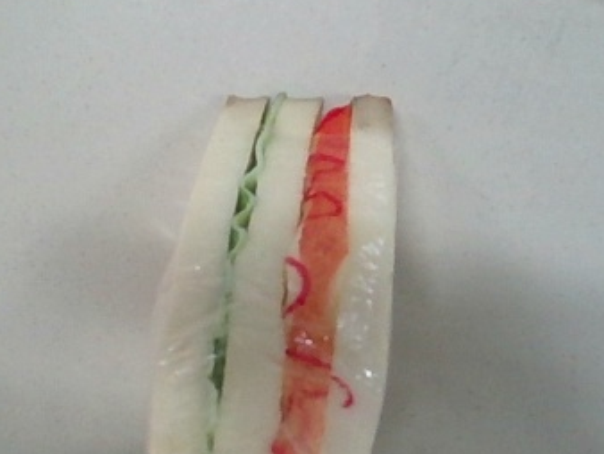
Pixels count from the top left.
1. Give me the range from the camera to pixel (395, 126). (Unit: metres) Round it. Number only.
0.20
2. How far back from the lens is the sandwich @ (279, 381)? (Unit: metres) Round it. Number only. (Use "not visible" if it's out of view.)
0.13
